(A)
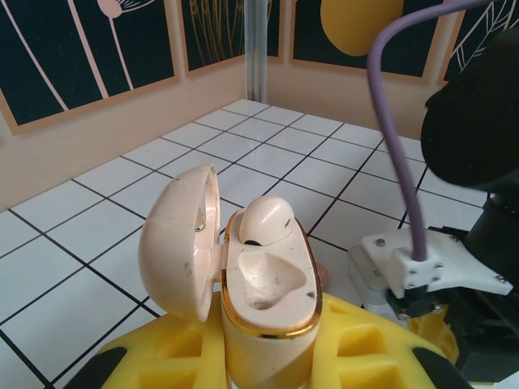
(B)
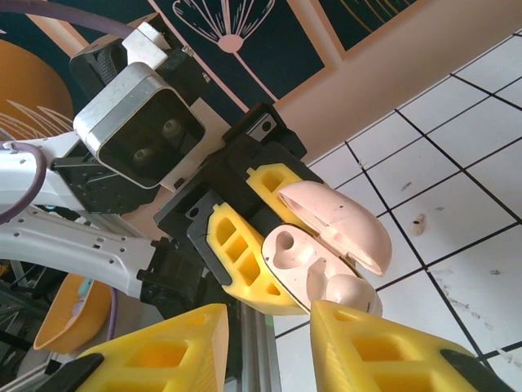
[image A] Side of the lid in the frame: left.
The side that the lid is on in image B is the right.
